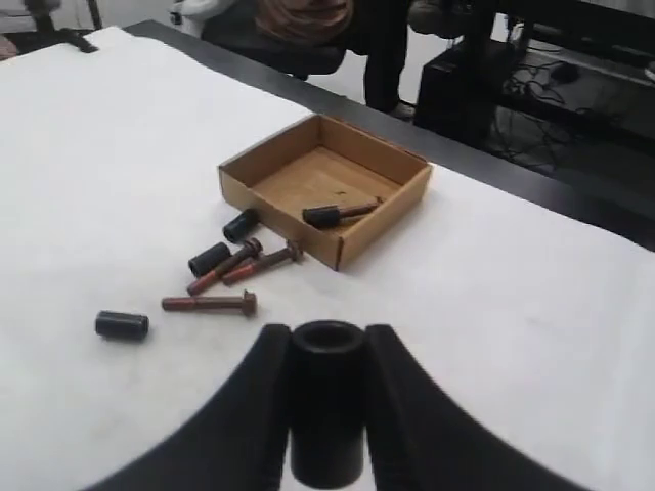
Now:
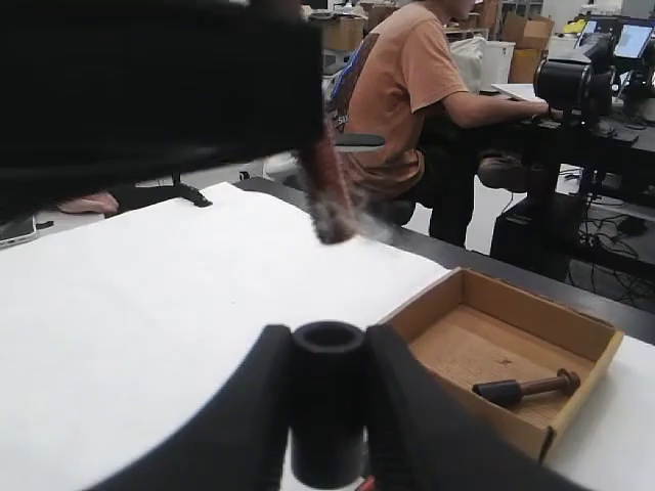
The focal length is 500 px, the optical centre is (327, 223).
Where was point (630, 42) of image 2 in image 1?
out of view
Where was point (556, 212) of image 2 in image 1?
[486, 59]
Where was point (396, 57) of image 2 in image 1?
out of view
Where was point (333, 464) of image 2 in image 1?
moved
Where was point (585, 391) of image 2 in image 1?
[382, 211]
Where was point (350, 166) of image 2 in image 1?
[274, 7]
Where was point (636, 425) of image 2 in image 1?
[428, 237]
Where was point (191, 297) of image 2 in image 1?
[67, 142]
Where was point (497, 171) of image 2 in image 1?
[425, 15]
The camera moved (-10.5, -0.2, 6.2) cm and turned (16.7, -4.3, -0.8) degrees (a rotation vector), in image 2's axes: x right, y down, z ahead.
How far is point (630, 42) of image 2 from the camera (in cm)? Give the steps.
In image 1: out of view, so can't triangulate
Depth: about 123.4 cm
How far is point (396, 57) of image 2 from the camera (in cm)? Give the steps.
In image 1: out of view, so can't triangulate
Depth: about 141.3 cm
